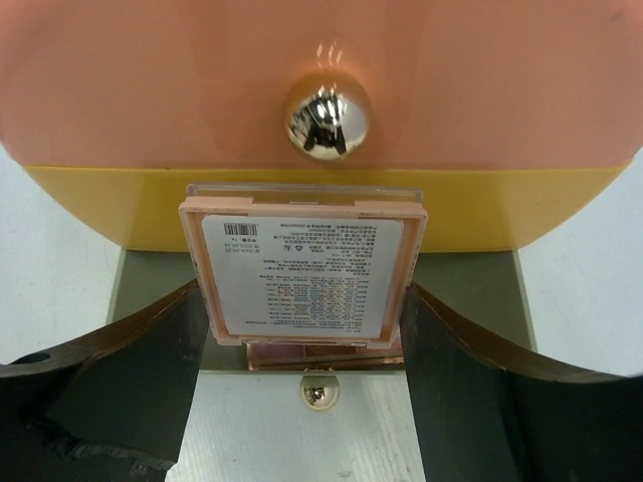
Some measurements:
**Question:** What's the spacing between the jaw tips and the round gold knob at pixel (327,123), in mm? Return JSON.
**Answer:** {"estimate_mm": 74}

